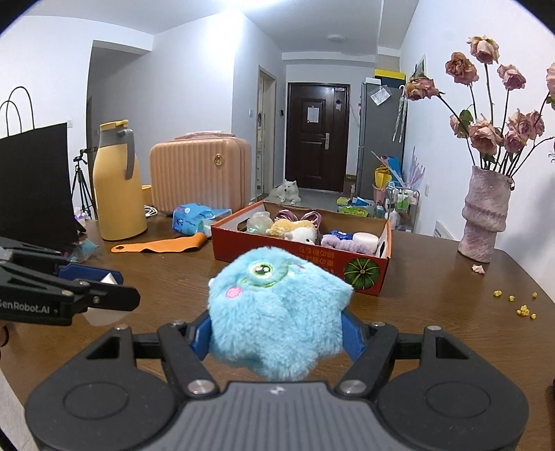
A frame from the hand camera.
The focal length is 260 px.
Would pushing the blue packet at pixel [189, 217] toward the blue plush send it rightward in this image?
yes

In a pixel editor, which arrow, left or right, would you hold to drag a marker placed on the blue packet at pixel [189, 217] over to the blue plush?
right

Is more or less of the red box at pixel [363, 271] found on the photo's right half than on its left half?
more

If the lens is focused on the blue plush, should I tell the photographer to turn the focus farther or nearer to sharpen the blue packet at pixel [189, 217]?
farther

